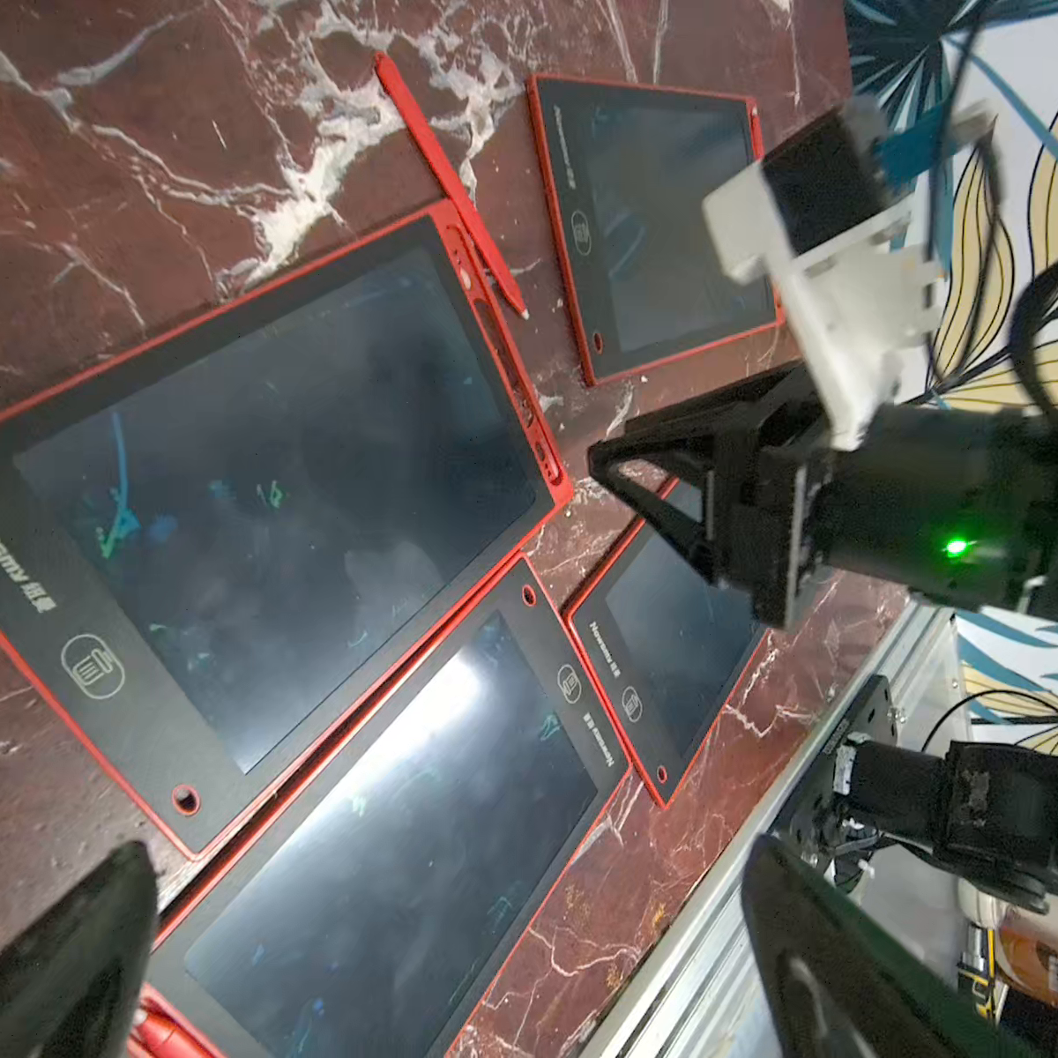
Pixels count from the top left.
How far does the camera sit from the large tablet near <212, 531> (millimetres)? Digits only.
204

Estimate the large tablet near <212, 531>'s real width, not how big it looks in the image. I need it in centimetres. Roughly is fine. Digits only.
14

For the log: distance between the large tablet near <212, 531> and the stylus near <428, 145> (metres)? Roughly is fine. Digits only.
0.18

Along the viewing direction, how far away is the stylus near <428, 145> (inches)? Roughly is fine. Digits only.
10

